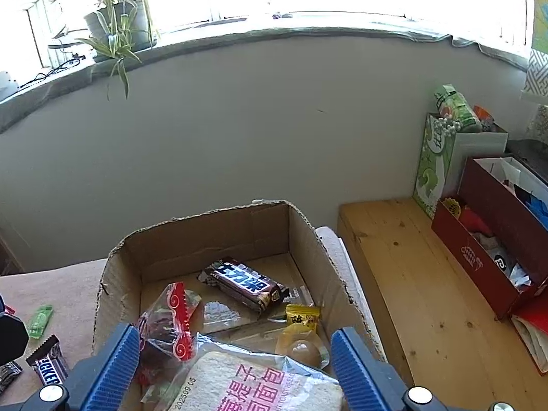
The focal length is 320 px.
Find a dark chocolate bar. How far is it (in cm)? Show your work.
Location: (244, 283)
Endpoints: (237, 300), (254, 270)
Apparent size = √((254 − 237)² + (300 − 270)²) = 34 px
True size ≈ 3.0 cm
Depth = focal length × true size ÷ apparent size = 320 × 3.0 ÷ 34 = 28.2 cm
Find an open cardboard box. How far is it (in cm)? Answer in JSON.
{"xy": [122, 293], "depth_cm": 26.8}
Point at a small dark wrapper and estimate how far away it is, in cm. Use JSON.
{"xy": [2, 379], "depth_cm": 24.0}
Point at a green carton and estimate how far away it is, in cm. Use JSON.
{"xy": [436, 163], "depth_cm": 61.7}
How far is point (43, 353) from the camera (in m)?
0.258
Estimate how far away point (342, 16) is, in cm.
102.3
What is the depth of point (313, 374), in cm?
18.2
